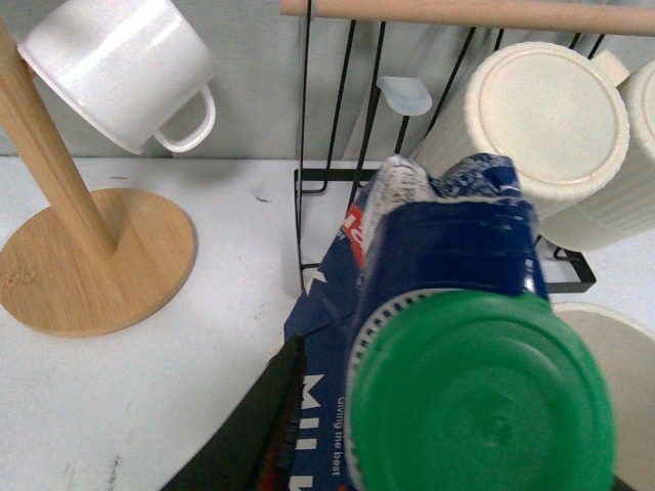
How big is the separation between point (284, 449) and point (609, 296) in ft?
1.073

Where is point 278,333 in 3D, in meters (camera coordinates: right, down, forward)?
(-0.032, 0.053, 0.266)

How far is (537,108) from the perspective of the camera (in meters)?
0.169

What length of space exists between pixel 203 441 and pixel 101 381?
0.071m

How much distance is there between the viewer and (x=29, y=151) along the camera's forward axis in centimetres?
20.1

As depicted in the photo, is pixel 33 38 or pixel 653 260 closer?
pixel 33 38

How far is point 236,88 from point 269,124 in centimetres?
4.3

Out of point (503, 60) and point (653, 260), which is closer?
point (503, 60)

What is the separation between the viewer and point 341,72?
28.5 cm

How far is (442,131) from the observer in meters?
0.187

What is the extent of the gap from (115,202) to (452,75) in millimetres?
257

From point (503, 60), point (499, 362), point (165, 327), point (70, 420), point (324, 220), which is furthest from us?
point (324, 220)

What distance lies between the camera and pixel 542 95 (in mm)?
171

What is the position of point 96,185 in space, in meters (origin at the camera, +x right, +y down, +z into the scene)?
(-0.186, -0.054, 0.328)

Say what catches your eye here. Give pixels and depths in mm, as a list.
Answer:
- small white mug (118, 61): 179 mm
- wooden stand (93, 257): 265 mm
- green cap (481, 400): 54 mm

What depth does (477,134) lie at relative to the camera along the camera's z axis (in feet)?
0.539

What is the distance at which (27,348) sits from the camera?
0.802ft

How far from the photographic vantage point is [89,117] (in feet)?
0.601
